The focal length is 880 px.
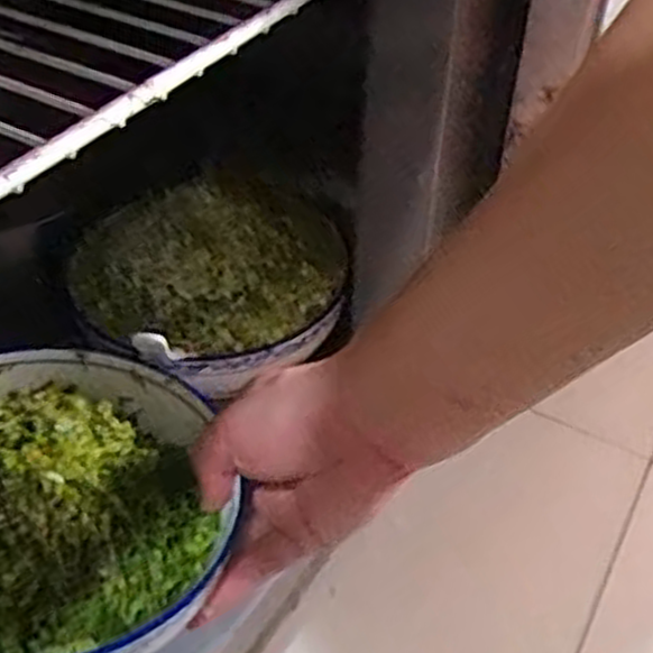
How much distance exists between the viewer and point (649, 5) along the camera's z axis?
0.31m

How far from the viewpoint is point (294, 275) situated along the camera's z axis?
0.59 meters

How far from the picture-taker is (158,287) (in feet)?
1.85

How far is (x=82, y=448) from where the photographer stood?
43.5cm

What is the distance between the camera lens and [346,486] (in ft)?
1.36

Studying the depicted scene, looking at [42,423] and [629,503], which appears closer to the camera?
[42,423]

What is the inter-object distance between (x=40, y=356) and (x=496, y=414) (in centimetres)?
26.6

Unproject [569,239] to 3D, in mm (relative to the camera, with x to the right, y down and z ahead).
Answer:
(93, -34, 334)

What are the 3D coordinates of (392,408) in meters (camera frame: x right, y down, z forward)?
(0.030, 0.037, 0.399)

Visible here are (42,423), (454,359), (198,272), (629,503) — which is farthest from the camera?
(629,503)

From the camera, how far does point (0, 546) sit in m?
0.39

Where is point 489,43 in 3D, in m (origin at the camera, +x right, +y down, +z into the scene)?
(0.087, -0.151, 0.460)

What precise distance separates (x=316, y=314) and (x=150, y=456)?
166 millimetres

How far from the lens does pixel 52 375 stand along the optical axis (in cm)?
50.8

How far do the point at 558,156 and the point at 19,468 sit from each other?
27.4 centimetres

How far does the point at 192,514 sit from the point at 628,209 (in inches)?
10.25

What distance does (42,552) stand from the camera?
395 mm

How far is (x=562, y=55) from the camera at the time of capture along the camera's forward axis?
0.47 meters

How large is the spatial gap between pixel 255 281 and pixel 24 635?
26.7 cm

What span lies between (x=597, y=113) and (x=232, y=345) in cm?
30.3

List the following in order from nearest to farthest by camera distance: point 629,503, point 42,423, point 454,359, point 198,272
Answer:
point 454,359 < point 42,423 < point 198,272 < point 629,503

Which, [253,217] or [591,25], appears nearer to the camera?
[591,25]

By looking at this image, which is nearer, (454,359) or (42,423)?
(454,359)
